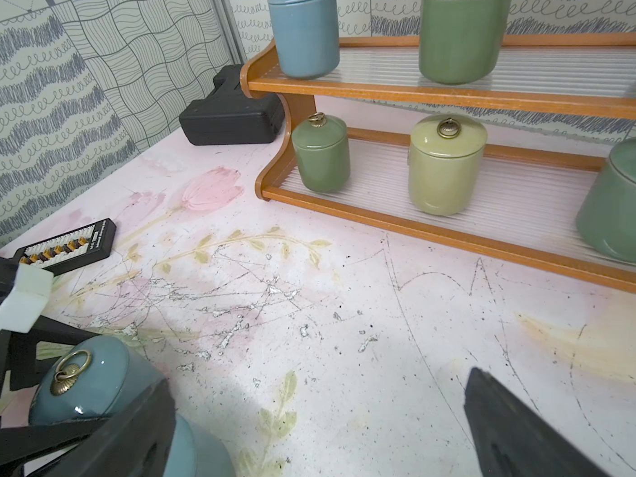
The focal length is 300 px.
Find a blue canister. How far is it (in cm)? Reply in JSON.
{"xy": [302, 2], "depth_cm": 30.7}
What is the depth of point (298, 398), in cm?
28.0
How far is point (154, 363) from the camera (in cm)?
32.8
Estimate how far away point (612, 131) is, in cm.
44.9
